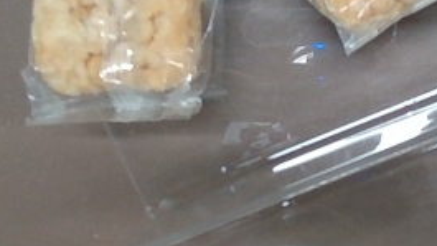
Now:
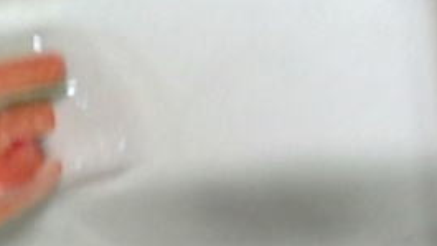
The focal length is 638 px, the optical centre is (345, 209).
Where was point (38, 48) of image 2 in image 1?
out of view
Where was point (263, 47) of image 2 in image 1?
out of view
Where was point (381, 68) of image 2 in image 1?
out of view
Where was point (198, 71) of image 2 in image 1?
out of view
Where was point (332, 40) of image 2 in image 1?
out of view
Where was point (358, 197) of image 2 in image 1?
out of view
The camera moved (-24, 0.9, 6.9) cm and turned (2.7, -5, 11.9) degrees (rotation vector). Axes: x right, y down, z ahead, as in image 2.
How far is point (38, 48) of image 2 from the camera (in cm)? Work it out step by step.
Same point in image 1: out of view, so can't triangulate
Estimated depth ≈ 22.6 cm
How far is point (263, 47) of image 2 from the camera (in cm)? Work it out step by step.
Same point in image 1: out of view, so can't triangulate
Estimated depth ≈ 22.5 cm
